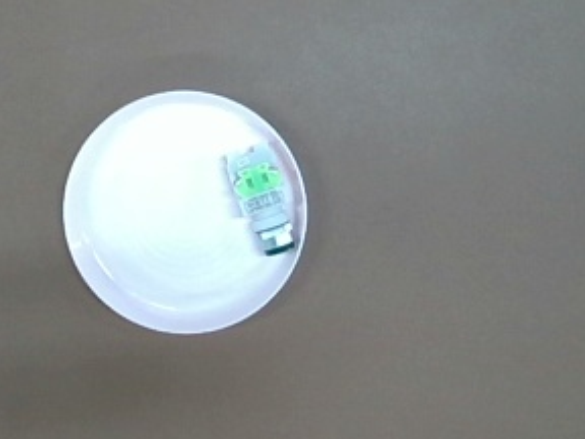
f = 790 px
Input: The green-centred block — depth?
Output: ~58.2 centimetres.
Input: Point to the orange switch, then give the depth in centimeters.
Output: Not in view.
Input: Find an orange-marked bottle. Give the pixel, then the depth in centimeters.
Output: Not found.
